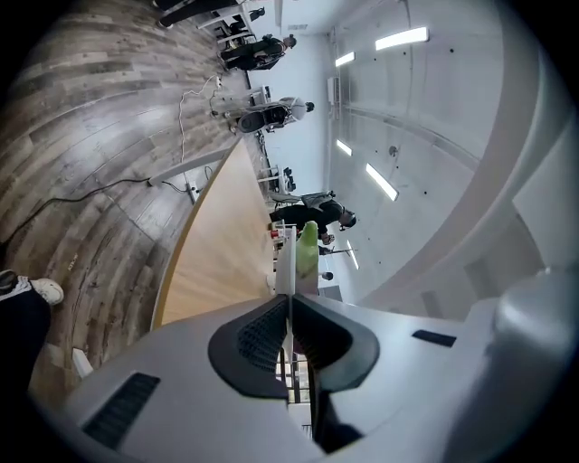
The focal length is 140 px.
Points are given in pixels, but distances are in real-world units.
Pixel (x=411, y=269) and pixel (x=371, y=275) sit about 4.13 m from each other.
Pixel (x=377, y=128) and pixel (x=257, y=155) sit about 3.60 m from each other.
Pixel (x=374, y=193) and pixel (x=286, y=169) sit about 3.62 m from each other.
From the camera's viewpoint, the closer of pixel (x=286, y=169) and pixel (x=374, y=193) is pixel (x=374, y=193).
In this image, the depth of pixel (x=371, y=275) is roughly 4.55 m.
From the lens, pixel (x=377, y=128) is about 2.82 m away.
